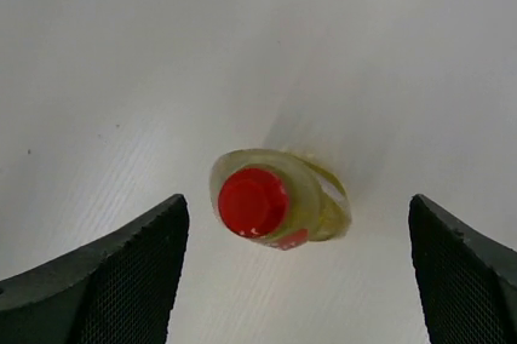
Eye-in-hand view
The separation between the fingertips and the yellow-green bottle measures 2 inches.
